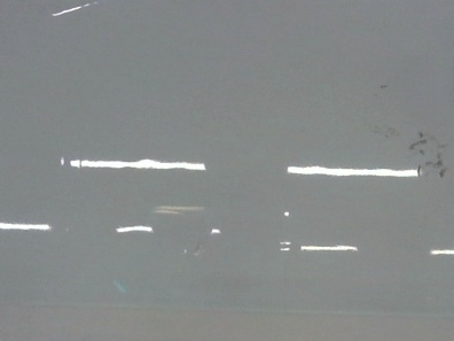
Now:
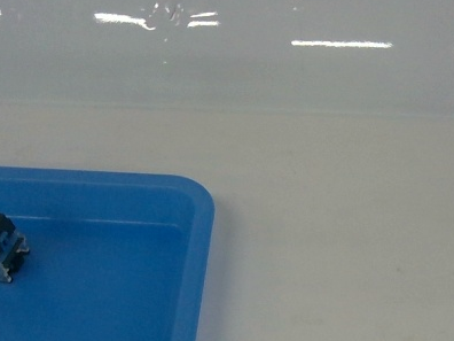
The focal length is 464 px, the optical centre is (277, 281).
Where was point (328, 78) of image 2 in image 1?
[305, 288]
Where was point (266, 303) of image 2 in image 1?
out of view
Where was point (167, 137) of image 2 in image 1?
[188, 330]
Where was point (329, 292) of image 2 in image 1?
out of view
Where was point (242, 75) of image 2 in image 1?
[244, 286]
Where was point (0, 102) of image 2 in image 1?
[66, 305]
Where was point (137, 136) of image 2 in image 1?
[166, 329]
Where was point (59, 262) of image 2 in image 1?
out of view
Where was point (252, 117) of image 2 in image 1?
[251, 315]
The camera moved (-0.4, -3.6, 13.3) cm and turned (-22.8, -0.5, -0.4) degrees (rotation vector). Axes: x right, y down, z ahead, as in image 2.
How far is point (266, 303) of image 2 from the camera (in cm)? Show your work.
Match in image 1: out of view, so can't triangulate
Depth by eye ≈ 30.7 cm
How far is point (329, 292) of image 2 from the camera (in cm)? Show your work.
Match in image 1: out of view, so can't triangulate
Depth by eye ≈ 31.5 cm
